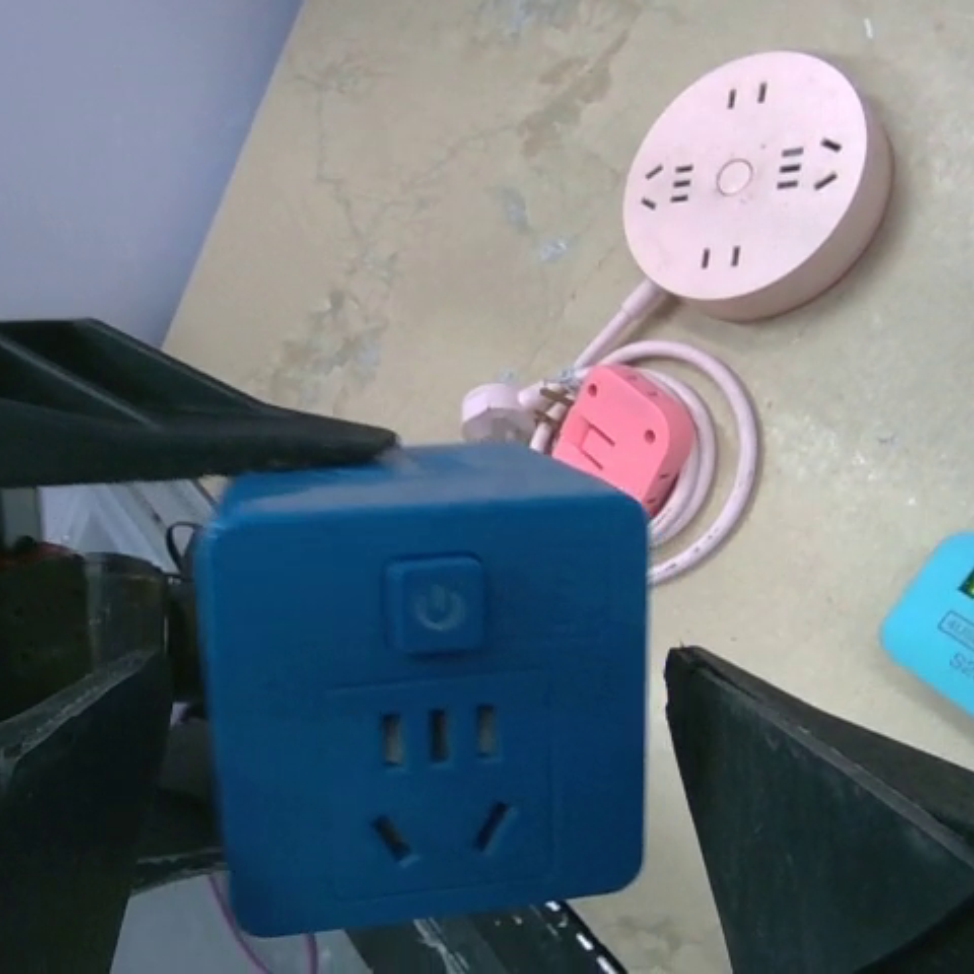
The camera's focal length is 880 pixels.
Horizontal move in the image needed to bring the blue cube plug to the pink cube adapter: right.
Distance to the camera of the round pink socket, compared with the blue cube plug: farther.
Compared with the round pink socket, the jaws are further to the left in the image.
